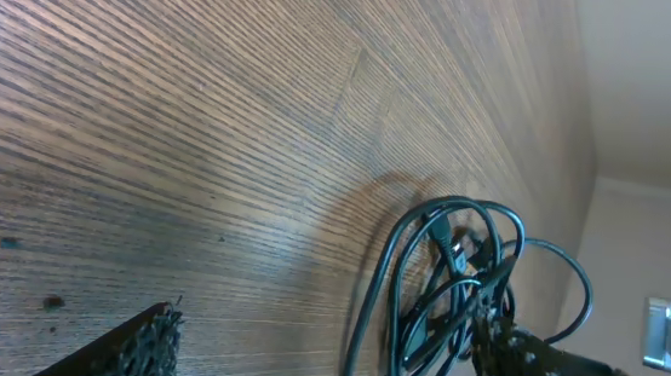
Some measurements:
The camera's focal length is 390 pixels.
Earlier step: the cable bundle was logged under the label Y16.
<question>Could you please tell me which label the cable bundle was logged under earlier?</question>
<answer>The cable bundle was logged under the label Y16.</answer>
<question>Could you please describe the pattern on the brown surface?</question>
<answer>It has many fine, dark, roughly parallel lines like wood grain.</answer>
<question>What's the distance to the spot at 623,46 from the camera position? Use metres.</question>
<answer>about 0.526 m</answer>
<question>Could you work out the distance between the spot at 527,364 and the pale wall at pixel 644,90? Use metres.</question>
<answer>about 0.699 m</answer>
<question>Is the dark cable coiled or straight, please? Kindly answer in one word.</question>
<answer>Coiled</answer>
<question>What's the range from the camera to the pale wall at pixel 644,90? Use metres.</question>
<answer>about 0.592 m</answer>
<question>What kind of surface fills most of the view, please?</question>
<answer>A brown wood-grain surface</answer>
